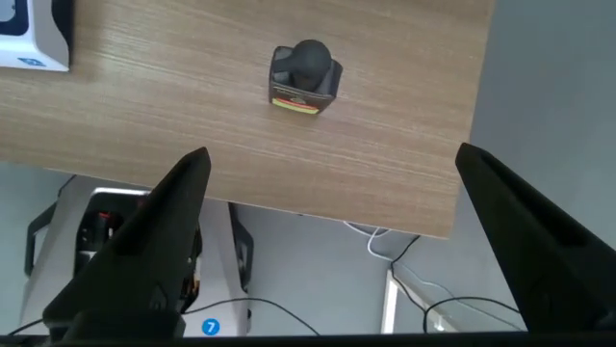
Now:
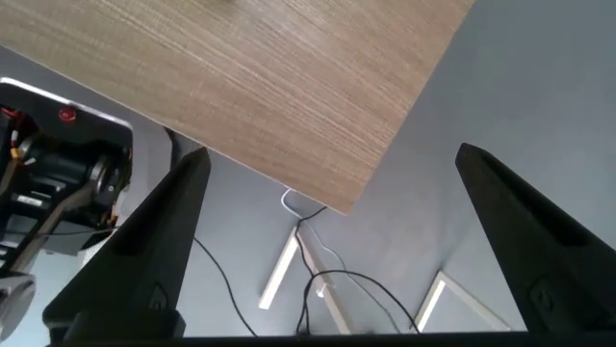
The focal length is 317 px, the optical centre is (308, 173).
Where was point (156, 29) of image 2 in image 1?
[280, 153]
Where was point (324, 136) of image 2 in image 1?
[410, 183]
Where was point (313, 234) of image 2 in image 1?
[409, 273]
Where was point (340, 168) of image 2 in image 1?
[430, 203]
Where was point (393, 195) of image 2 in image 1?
[472, 210]
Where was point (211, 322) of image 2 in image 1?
out of view
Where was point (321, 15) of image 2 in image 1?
[380, 103]
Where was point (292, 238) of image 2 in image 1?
[390, 281]
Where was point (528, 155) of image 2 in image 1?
[600, 127]
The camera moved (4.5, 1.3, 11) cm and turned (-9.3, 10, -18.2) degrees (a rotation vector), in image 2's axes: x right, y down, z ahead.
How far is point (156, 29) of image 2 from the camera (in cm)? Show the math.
Same point in image 1: (280, 153)
Lens distortion: small
Corrected for the turn = (280, 153) rotated by (9.3, -10, 18.2) degrees = (239, 82)
Disparity in x = 239 − 156 = 83 px
Pixels from centre = 239 − 308 = -69 px
Depth = (focal length × move right − pixels from centre × move ahead) / disparity = (317 × 4.5 − (-69) × 11) / 83 = (1426.5 − (-759)) / 83 = 2185.5 / 83 = 26.3 cm
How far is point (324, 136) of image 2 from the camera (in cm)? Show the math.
Same point in image 1: (410, 183)
Lens distortion: small
Corrected for the turn = (410, 183) rotated by (9.3, -10, 18.2) degrees = (353, 154)
Disparity in x = 353 − 324 = 29 px
Pixels from centre = 353 − 308 = 45 px
Depth = (focal length × move right − pixels from centre × move ahead) / disparity = (317 × 4.5 − 45 × 11) / 29 = (1426.5 − 495) / 29 = 931.5 / 29 = 32.1 cm
